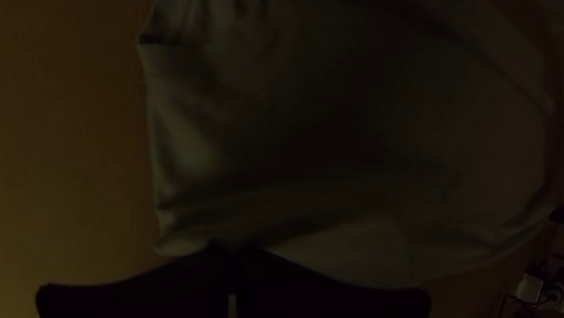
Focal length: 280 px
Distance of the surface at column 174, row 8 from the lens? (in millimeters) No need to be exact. 163 mm.
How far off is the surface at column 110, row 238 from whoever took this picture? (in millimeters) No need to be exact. 163 mm.
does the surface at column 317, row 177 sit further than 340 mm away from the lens No.
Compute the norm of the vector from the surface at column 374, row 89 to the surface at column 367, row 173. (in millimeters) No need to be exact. 58 mm.
